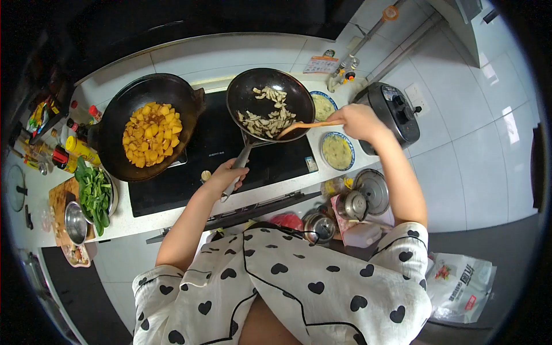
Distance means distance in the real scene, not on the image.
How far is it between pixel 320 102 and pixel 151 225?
0.876 metres

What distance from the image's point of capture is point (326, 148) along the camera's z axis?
72.1 centimetres

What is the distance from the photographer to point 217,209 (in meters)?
0.598

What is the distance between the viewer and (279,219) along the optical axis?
127.1cm

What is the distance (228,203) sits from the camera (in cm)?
61.4

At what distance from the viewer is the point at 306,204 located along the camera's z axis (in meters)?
1.454

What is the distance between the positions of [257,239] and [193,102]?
1.393ft

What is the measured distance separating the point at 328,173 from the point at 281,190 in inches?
8.82

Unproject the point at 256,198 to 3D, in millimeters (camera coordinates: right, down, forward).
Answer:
(-57, 112, 637)

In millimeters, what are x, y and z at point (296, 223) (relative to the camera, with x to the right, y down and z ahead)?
(175, 398, 1210)

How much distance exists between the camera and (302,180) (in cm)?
69.8

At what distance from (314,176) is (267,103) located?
13.79 inches

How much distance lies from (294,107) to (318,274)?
57.8 centimetres

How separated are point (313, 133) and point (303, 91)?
20.9 cm

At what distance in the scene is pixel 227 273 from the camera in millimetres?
213

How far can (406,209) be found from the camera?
0.802 ft

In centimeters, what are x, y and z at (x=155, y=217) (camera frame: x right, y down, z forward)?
(-41.6, 17.7, 51.0)

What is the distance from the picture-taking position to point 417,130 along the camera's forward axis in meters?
0.620
